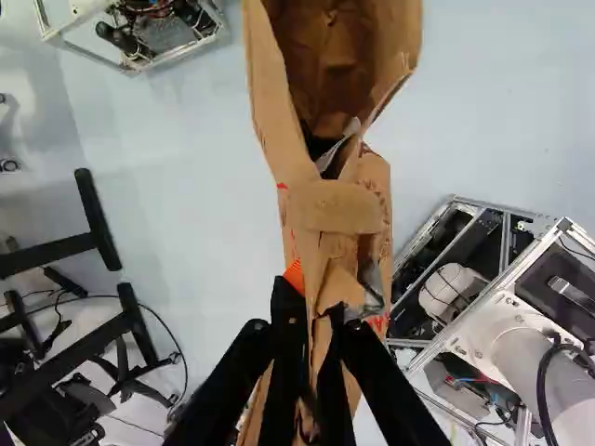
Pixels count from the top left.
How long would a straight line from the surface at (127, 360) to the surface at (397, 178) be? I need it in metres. 1.87 metres
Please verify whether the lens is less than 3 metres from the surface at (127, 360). yes
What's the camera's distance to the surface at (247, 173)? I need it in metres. 1.06 metres
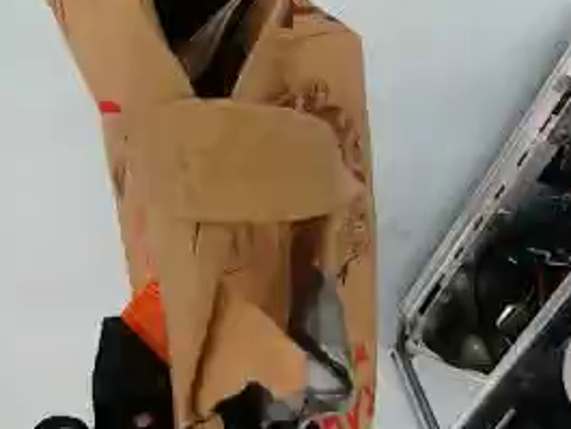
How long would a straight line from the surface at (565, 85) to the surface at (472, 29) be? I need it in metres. 0.14 metres
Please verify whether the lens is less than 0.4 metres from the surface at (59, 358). no
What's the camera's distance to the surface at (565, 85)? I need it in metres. 0.74 metres
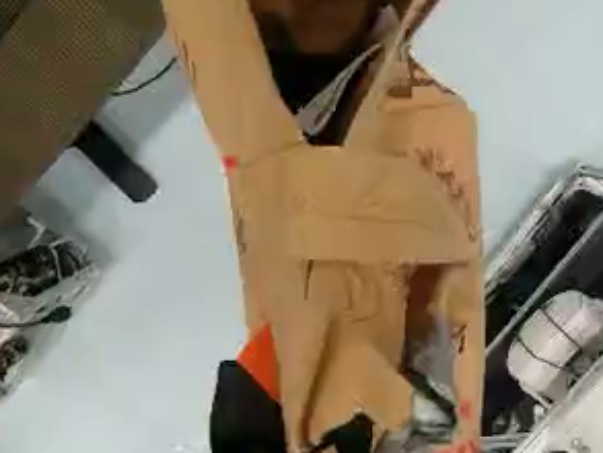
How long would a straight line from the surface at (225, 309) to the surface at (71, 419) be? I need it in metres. 0.58 metres
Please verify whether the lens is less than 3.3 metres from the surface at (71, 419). yes
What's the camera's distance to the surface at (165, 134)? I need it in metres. 1.18 metres
